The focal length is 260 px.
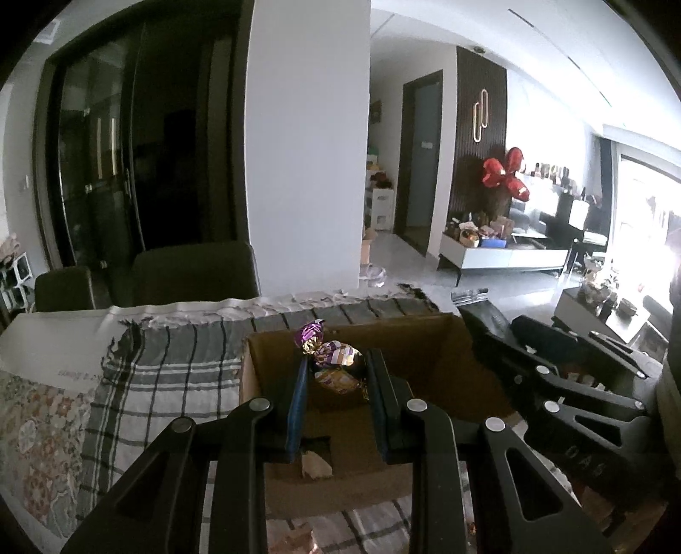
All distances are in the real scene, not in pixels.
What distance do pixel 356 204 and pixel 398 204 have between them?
2228 millimetres

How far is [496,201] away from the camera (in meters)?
2.131

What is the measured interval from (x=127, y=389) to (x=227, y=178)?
1165mm

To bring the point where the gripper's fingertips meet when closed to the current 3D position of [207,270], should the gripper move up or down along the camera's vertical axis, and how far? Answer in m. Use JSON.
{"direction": "up", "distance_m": 0.083}

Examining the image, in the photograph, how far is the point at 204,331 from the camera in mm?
466

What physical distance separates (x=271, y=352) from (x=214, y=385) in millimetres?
185

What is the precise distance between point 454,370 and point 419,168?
3.039 m

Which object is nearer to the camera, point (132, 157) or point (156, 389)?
point (156, 389)

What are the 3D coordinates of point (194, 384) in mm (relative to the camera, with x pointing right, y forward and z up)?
(-226, 351, -149)

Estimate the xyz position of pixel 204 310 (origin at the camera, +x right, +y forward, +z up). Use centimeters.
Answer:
(-29.5, 52.7, -4.5)

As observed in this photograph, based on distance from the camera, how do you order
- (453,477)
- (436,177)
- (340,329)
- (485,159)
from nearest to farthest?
1. (453,477)
2. (340,329)
3. (485,159)
4. (436,177)

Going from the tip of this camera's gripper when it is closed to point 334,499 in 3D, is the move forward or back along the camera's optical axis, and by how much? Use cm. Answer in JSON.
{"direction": "forward", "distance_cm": 2.6}

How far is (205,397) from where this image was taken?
33.2 cm

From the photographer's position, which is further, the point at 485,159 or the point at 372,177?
the point at 372,177

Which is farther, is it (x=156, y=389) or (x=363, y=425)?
(x=156, y=389)

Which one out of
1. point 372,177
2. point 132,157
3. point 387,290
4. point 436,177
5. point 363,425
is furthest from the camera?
point 372,177

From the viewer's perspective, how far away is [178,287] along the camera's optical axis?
57.6cm

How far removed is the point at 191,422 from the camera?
0.064 m

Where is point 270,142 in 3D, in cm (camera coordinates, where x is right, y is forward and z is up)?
(-31.1, 105.1, 68.6)

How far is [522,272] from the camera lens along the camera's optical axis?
253.3 cm

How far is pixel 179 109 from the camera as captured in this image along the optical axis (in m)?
0.977

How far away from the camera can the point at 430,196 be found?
2.620 m

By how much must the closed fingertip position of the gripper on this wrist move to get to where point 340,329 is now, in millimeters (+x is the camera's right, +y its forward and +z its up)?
(3, 123, -4)

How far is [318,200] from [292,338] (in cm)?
111.6

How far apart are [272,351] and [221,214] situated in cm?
128.0

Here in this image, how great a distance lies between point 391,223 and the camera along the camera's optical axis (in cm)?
349.1

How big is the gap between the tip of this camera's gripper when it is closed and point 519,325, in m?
0.122
